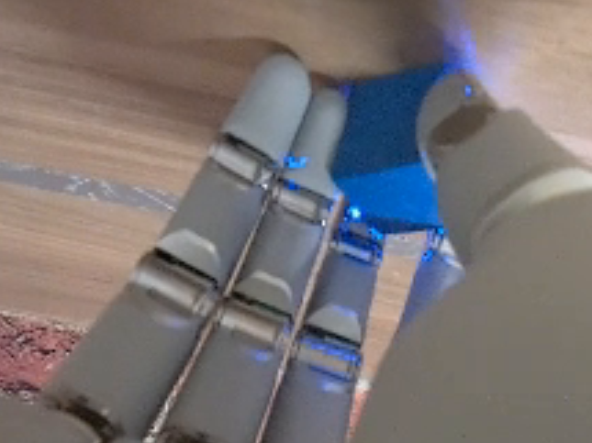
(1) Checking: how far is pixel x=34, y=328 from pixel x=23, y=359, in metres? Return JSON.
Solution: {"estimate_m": 0.023}
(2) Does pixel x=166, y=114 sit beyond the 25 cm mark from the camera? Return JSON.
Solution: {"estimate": false}
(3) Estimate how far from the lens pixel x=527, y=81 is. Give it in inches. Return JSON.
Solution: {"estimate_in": 5.5}
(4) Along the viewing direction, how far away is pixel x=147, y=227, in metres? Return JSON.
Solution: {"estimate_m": 0.269}
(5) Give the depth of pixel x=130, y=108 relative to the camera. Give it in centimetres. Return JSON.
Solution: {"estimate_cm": 18.8}
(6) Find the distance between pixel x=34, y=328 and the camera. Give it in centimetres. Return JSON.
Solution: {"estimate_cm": 49.1}
